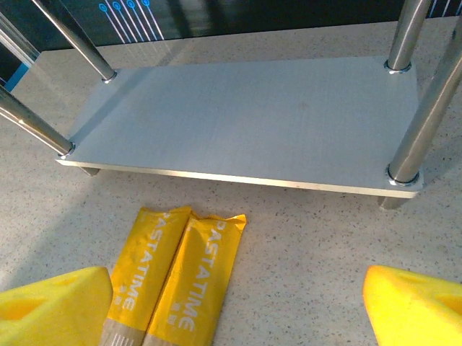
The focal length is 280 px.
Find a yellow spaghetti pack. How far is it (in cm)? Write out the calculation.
Pixel: (185, 318)
Edges: (169, 273), (226, 289)
Size in the image = √((226 - 169)² + (289 - 273)²) = 59 px
Real size ≈ 6.9 cm
Depth = focal length × real size / size in the image = 280 × 6.9 / 59 = 32.7 cm
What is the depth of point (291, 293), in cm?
31.8
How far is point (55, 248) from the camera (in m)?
0.431
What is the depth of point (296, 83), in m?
0.384
